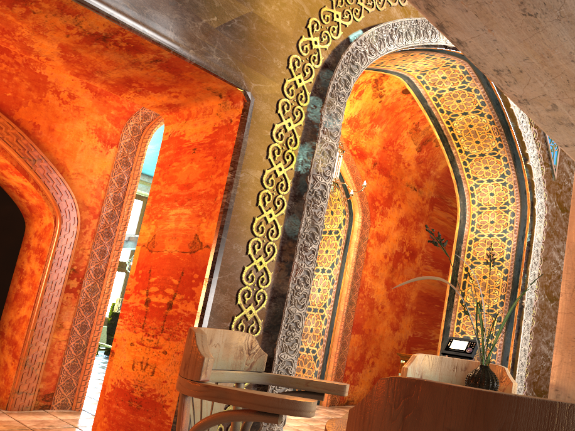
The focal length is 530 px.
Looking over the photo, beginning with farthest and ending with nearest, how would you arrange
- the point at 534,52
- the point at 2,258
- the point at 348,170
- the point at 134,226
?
the point at 134,226 → the point at 348,170 → the point at 2,258 → the point at 534,52

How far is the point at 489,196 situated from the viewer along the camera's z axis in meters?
7.00

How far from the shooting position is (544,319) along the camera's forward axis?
6831 mm

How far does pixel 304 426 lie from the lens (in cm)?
657

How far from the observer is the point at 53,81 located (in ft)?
20.8

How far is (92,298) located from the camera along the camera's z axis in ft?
21.1

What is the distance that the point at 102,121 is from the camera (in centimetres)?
660

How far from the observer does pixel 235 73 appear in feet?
12.5

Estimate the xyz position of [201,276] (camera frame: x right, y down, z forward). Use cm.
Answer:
(-54, 40, 372)

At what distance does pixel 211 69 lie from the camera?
371 centimetres

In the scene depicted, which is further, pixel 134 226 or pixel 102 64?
pixel 134 226

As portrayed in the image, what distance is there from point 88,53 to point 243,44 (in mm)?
944

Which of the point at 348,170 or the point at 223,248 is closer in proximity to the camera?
the point at 223,248

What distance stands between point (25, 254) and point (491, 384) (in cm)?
603

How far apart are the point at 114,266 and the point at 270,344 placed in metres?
3.16

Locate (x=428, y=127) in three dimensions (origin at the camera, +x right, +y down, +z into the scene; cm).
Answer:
(249, -162, 956)

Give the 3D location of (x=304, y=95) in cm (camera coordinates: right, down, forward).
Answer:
(12, -90, 418)

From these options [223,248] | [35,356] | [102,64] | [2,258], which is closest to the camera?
[223,248]

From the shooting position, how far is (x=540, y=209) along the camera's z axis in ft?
21.5

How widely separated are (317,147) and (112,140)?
131 inches

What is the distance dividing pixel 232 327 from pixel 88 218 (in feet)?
10.9

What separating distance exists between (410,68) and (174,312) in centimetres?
397
